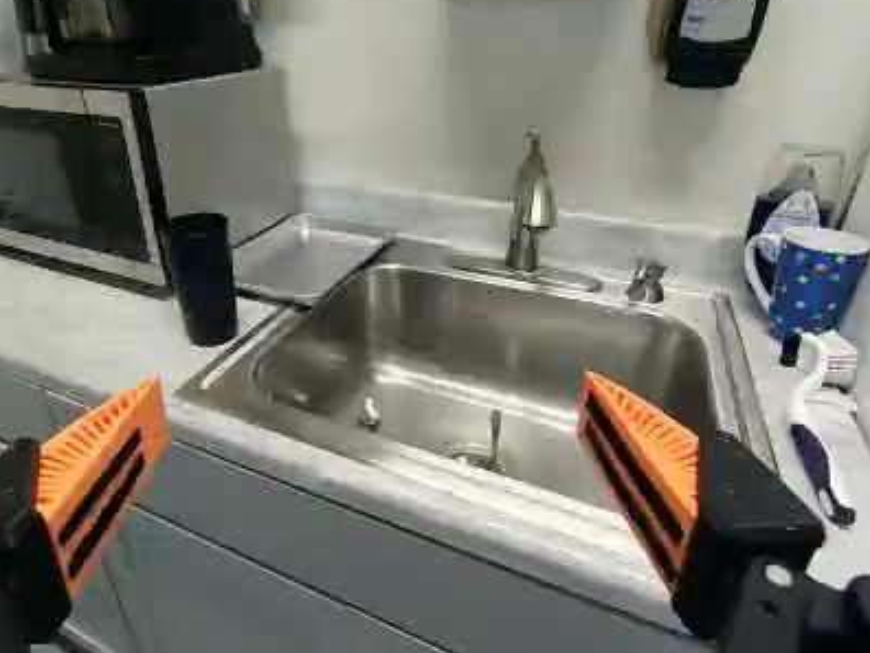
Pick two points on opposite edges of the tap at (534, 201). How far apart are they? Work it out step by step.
Real size ~ 18.4 cm
Edge pixels: (525, 272), (542, 152)
Size in the image = sqrt((542 - 525)**2 + (272 - 152)**2) = 121 px
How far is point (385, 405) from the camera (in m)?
0.861
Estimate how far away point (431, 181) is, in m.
0.957
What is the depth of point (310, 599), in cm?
56.8
